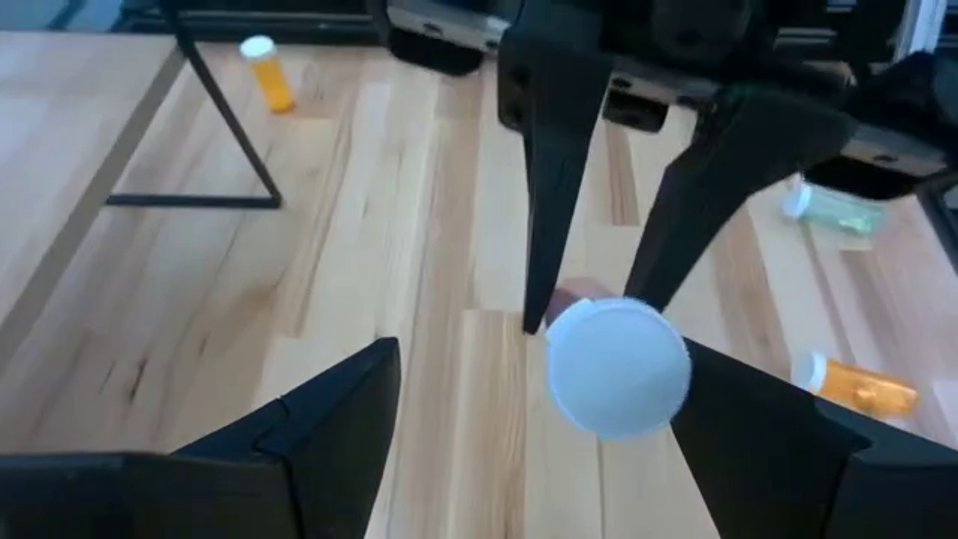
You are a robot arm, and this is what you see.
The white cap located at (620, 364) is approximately 0.027 m in width.
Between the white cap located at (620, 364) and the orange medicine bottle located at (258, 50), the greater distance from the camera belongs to the orange medicine bottle.
